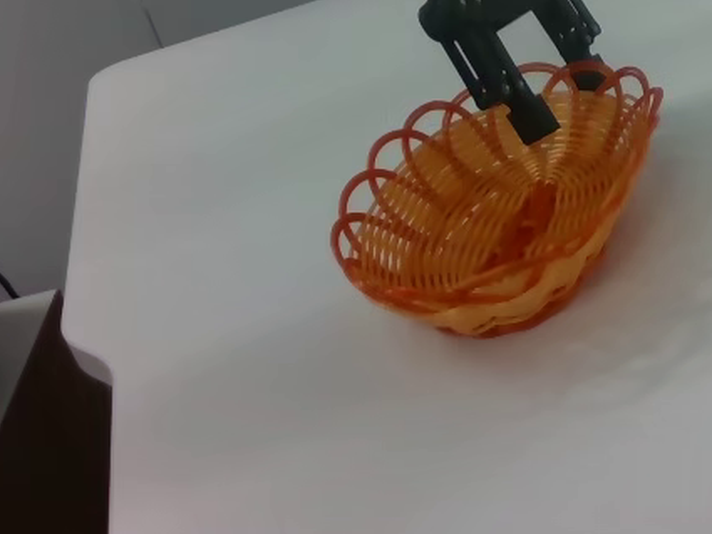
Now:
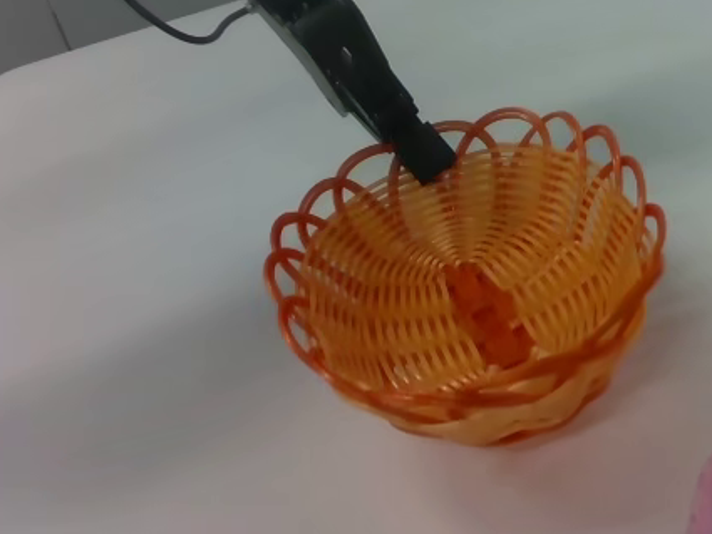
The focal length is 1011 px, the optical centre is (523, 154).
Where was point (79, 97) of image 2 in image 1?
[182, 89]
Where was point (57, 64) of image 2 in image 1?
[159, 58]
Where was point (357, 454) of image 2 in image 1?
[470, 421]
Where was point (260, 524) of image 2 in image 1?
[380, 484]
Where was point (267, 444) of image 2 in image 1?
[382, 410]
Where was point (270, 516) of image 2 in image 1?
[389, 477]
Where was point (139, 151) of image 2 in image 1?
[243, 138]
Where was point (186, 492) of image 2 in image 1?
[307, 454]
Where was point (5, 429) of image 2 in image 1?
[131, 394]
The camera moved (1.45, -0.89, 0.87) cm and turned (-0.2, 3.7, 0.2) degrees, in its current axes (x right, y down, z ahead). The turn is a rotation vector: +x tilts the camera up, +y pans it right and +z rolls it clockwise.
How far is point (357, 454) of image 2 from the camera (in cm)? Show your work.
Same point in image 1: (470, 421)
Lens distortion: small
With the camera's turn undone = (470, 421) rotated by (0.2, -3.7, -0.2) degrees = (405, 419)
Shift in x = 405 - 357 = 48 px
Pixels from centre = 405 - 523 = -118 px
Depth = (focal length · move right - pixels from centre · move ahead) / shift = (1011 · 1.45 - (-118) · 0.87) / 48 = (1465.95 - (-102.66)) / 48 = 1568.61 / 48 = 32.7 cm
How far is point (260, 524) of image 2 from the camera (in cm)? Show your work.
Same point in image 1: (380, 484)
Lens distortion: small
With the camera's turn undone = (380, 484) rotated by (0.2, -3.7, -0.2) degrees = (314, 484)
Shift in x = 314 - 260 = 54 px
Pixels from centre = 314 - 523 = -209 px
Depth = (focal length · move right - pixels from centre · move ahead) / shift = (1011 · 1.45 - (-209) · 0.87) / 54 = (1465.95 - (-181.83)) / 54 = 1647.78 / 54 = 30.5 cm
